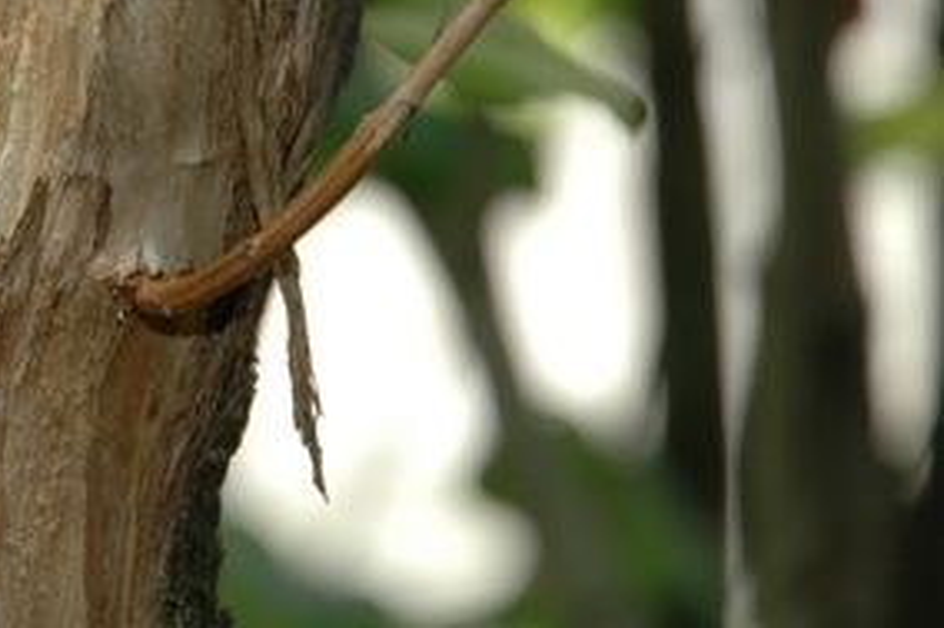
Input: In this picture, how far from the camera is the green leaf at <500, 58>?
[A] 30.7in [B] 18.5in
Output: [A]
